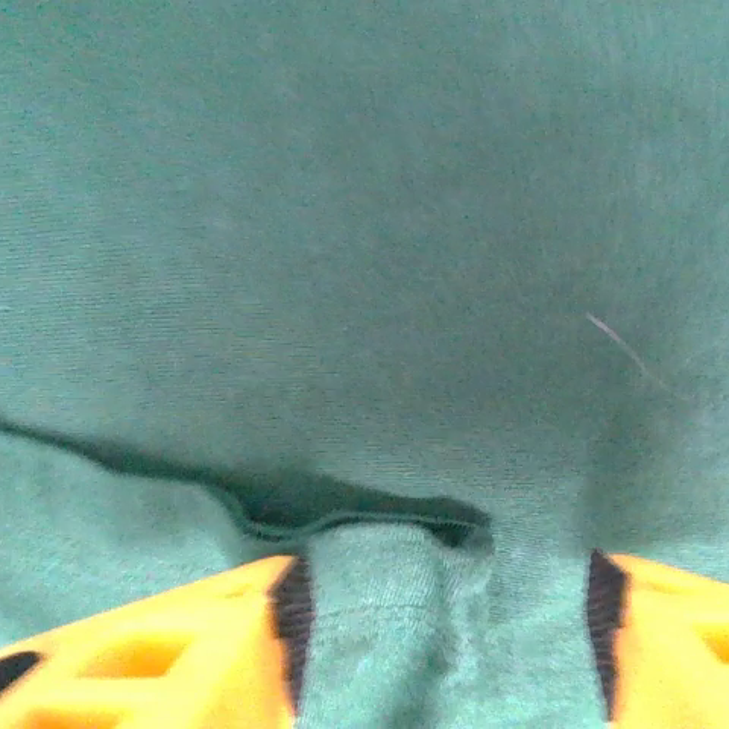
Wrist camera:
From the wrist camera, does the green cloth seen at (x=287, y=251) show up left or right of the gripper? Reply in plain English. Compared with the jaws, the green cloth seen at (x=287, y=251) is off to the left.
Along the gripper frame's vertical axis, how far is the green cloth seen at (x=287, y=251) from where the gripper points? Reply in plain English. In gripper coordinates, the vertical correction needed to align with the green cloth seen at (x=287, y=251) is 0.048 meters up.
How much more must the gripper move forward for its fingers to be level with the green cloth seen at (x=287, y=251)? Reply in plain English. Along where the gripper points, the separation between its tips and the green cloth seen at (x=287, y=251) is 0.020 meters.
